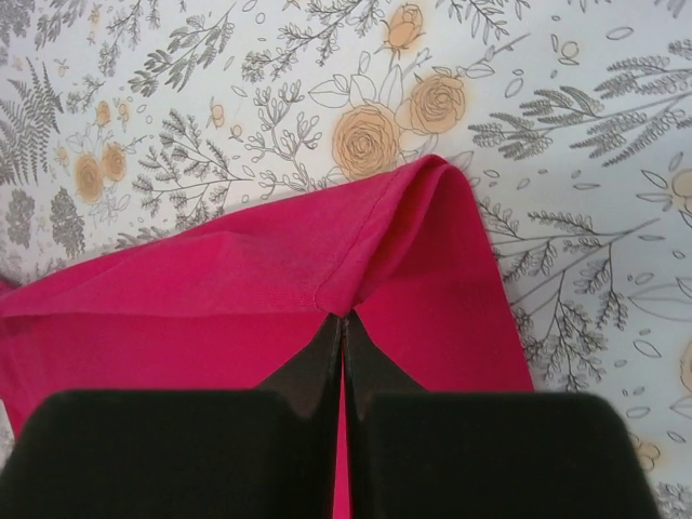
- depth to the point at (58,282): 38.4 centimeters
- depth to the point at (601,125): 16.4 centimeters
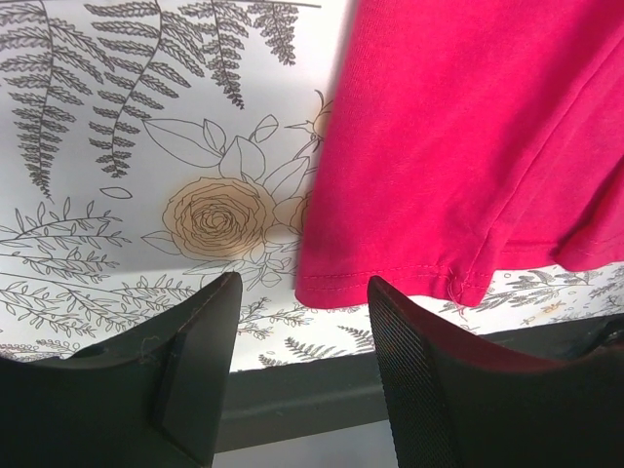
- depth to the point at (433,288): 18.4 centimeters
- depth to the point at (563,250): 19.3 centimeters
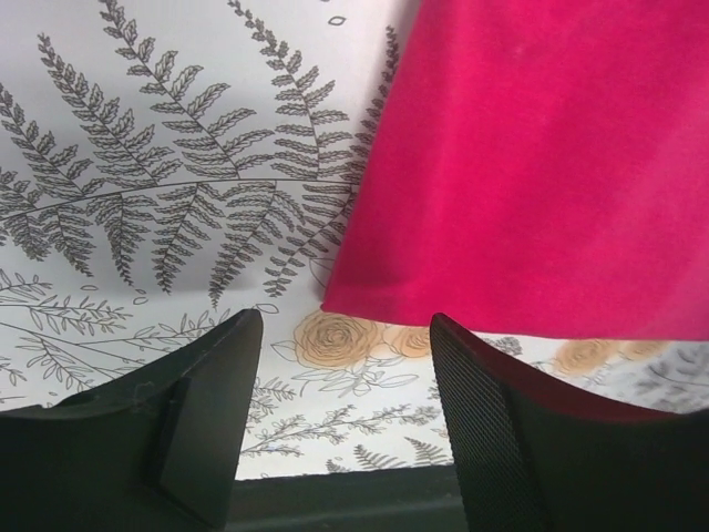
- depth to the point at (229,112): 12.4 centimeters
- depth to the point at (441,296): 17.7 centimeters
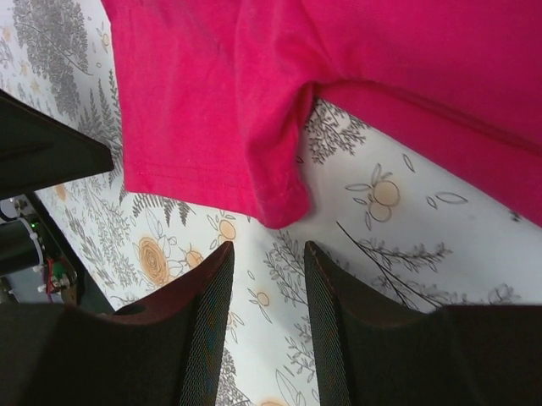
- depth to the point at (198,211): 20.1 centimeters
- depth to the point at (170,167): 20.3 centimeters
